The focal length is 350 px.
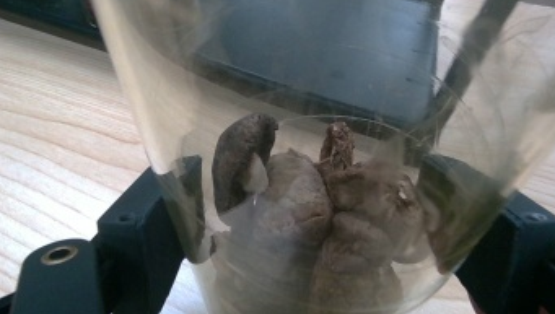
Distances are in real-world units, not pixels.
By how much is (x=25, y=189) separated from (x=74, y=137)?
3.3 cm

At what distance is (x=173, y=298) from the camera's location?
0.124 metres

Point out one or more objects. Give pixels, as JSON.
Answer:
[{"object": "clear glass jar", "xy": [318, 204]}]

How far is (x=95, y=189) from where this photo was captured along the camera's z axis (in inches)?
5.97

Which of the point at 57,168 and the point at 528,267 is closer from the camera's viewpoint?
the point at 528,267

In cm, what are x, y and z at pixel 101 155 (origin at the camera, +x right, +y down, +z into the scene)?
(-8.2, -0.1, 16.5)

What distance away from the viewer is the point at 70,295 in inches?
2.13

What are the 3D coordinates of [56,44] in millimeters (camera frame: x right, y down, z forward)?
(-141, -72, 223)

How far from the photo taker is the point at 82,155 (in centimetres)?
16.4

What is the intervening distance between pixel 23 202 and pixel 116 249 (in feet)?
0.343

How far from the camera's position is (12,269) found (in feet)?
0.411

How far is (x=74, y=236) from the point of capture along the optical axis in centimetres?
13.6

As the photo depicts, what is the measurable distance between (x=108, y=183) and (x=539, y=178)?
21.5cm

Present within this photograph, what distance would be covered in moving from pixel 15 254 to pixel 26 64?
0.426 ft

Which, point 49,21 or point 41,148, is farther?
point 49,21

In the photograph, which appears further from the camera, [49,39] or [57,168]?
[49,39]

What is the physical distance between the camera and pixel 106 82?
0.663ft

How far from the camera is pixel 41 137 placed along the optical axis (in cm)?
16.9
